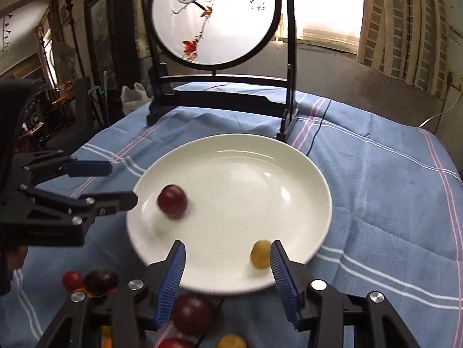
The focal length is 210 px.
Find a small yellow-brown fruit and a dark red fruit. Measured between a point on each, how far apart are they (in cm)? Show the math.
Small yellow-brown fruit: at (231, 346), depth: about 13.7 cm
Dark red fruit: at (172, 201), depth: about 23.8 cm
Difference in the image plane: about 13.6 cm
Depth difference = 23.8 - 13.7 = 10.1 cm
Total distance = sqrt(difference in the image plane^2 + depth difference^2) = sqrt(13.6^2 + 10.1^2) = 16.9 cm
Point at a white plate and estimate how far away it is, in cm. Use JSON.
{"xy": [250, 187], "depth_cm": 28.7}
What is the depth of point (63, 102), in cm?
203.5
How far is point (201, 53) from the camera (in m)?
0.368
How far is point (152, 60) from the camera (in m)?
0.419
